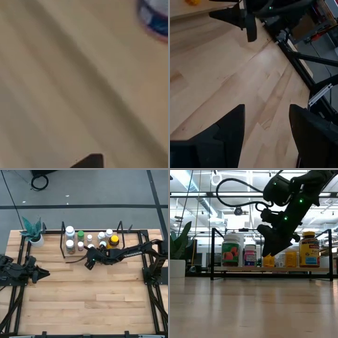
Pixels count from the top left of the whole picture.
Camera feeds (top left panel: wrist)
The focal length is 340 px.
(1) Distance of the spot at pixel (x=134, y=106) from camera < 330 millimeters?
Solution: yes
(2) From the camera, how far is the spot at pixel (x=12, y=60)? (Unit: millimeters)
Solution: 219
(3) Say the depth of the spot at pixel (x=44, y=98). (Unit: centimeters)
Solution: 20.6
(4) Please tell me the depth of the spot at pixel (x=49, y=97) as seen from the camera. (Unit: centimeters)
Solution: 20.6
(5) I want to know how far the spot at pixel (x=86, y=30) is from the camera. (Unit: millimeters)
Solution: 174
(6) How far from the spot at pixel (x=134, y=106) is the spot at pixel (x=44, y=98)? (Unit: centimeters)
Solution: 6.9
